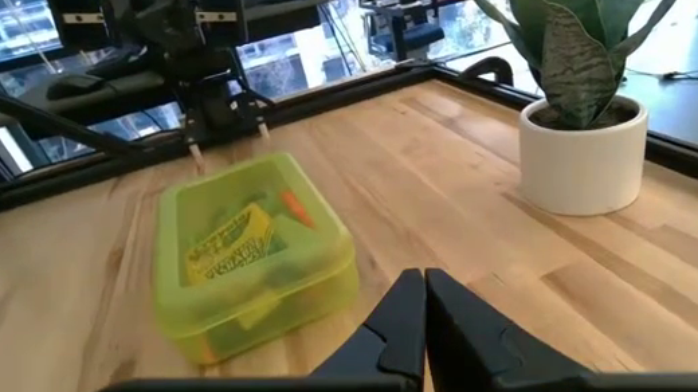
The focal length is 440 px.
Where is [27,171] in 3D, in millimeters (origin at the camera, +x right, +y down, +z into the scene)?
(-535, -40, 768)

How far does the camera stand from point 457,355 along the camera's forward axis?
0.231 ft

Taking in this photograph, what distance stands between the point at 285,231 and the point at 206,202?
130 millimetres

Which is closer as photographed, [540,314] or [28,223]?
[540,314]

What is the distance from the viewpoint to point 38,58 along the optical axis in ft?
11.362

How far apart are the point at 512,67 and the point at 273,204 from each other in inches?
18.72

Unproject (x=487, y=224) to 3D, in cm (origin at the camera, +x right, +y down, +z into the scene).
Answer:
(11.9, 2.5, 36.0)

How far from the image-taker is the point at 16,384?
32.5 cm

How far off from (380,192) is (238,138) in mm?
343

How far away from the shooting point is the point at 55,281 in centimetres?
44.4

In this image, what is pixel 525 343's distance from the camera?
0.209 feet

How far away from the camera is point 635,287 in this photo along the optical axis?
263 millimetres

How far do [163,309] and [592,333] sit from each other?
10.28 inches

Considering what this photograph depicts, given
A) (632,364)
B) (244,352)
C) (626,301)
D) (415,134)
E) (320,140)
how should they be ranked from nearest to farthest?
(632,364)
(626,301)
(244,352)
(415,134)
(320,140)

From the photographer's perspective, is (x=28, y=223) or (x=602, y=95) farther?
(x=28, y=223)

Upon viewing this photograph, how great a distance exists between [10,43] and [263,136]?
370.6 centimetres

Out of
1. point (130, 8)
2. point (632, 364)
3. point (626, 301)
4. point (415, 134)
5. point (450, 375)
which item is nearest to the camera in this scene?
point (450, 375)

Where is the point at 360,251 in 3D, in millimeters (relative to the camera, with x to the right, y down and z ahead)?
(11, 48, 368)

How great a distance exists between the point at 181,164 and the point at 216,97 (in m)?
0.114

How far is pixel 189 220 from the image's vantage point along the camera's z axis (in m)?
0.385

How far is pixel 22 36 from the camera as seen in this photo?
3394 mm

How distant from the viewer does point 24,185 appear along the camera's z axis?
686 mm

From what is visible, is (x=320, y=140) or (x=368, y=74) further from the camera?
(x=368, y=74)
